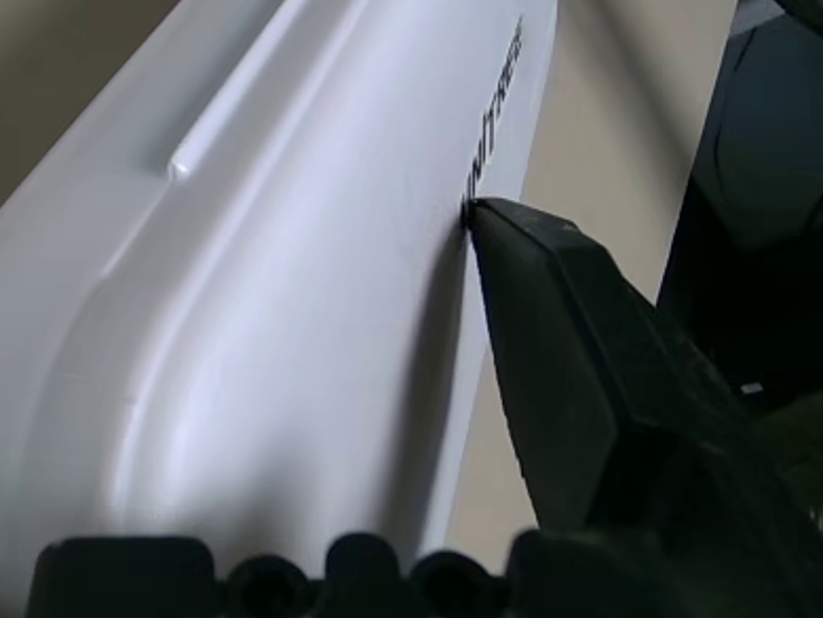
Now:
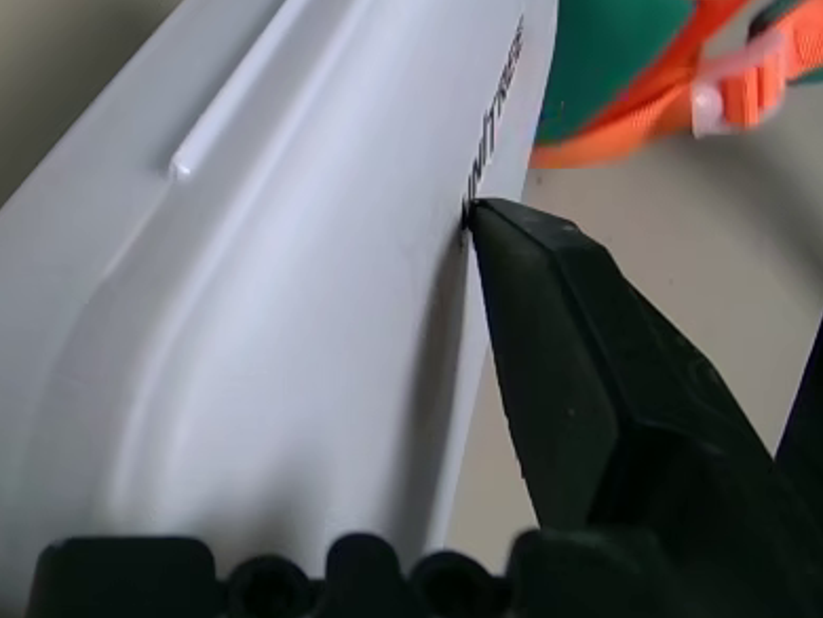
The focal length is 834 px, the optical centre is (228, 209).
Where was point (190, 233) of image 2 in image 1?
moved
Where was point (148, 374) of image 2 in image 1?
moved
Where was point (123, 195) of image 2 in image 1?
moved
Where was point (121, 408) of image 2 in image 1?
moved
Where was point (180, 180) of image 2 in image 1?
moved
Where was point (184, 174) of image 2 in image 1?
moved
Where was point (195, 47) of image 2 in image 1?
moved
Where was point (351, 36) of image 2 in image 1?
moved
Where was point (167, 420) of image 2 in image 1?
moved
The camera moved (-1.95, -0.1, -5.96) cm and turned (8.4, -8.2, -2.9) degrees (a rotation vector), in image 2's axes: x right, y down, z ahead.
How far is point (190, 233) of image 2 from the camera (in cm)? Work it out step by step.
In image 1: it moved, so can't triangulate
Depth by eye: about 7.3 cm
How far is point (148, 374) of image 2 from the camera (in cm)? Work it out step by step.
In image 1: it moved, so can't triangulate
Depth by eye: about 6.4 cm
